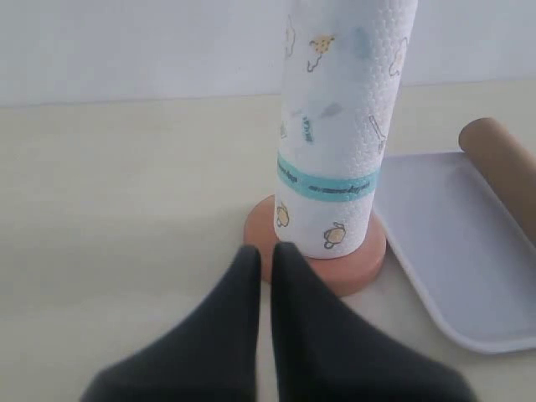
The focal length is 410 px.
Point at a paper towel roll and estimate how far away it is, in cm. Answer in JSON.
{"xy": [343, 126], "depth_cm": 25.8}
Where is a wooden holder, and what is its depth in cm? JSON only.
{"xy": [365, 265], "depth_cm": 35.2}
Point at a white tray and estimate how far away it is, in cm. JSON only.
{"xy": [451, 252], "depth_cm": 38.6}
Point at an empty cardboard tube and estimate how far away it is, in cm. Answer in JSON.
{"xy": [507, 163], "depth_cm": 41.2}
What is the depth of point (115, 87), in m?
0.636
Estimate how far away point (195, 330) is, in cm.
7.2
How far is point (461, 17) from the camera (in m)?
0.662
